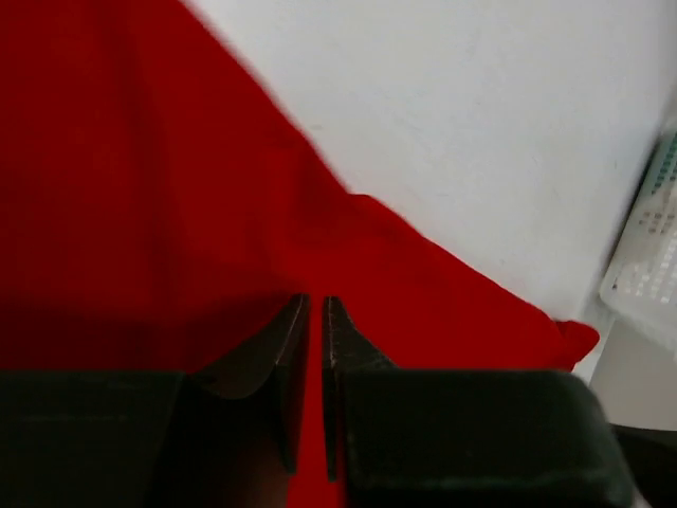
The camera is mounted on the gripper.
**Measured from the camera, is pixel column 485, row 150 farther than the basket wall at column 646, row 254?**
No.

**In this image, is pixel column 645, row 47 over 620 mm away from the camera?**
No.

**What's the range from the camera to pixel column 139, row 215?**
About 119 mm.

